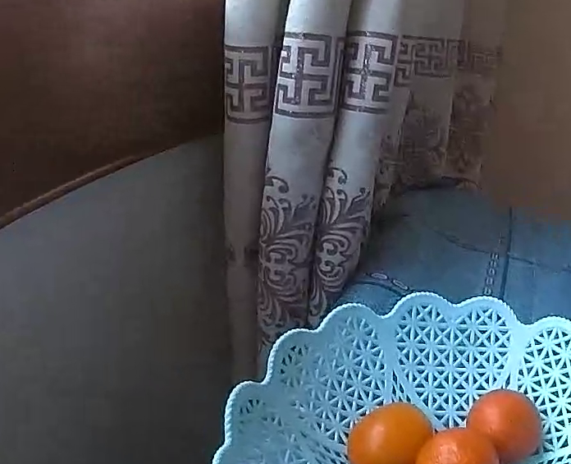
How far does the point at (361, 38) lie from the point of view of this shot? No need to be exact. Answer: 0.28m.
How far does the point at (41, 209) lie from the point of view of this shot? No need to be exact. Answer: 0.24m.
How far does the point at (105, 239) lie from the point of view of this shot? No need to be exact. Answer: 0.29m.
